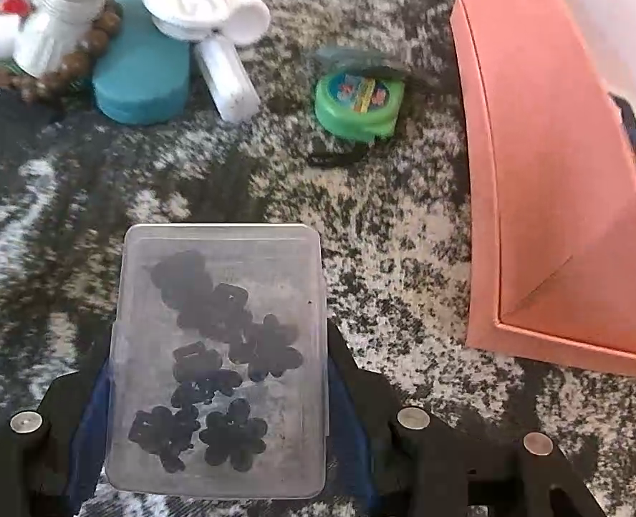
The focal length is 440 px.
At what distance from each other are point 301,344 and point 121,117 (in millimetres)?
213

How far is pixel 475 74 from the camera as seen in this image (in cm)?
27.7

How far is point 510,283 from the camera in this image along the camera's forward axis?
187mm

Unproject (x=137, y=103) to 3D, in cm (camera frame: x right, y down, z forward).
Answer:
(-10.8, -9.5, 24.0)

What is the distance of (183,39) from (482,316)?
0.826 feet

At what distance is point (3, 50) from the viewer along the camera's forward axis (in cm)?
23.9

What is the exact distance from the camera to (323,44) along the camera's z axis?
31.7 cm

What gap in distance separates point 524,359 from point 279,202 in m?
0.161

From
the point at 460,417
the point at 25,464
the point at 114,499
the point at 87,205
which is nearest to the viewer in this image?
the point at 25,464

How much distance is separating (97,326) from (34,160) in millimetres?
130

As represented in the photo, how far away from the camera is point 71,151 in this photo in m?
0.242

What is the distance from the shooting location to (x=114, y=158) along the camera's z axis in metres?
0.242

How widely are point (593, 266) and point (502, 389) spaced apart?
0.093 meters

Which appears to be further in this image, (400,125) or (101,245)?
(400,125)

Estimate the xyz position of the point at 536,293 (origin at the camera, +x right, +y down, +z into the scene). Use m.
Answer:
(0.091, 0.015, 0.164)

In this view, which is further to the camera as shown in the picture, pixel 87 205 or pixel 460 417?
pixel 87 205

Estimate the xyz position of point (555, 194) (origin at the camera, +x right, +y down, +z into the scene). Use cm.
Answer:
(9.9, -2.3, 16.0)

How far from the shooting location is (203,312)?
0.353ft

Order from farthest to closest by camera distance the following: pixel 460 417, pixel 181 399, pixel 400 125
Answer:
pixel 400 125 → pixel 460 417 → pixel 181 399

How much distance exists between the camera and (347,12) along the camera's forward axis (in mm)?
345

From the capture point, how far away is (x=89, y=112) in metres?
0.258

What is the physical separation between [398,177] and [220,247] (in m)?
0.167

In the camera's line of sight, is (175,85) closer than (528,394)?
No
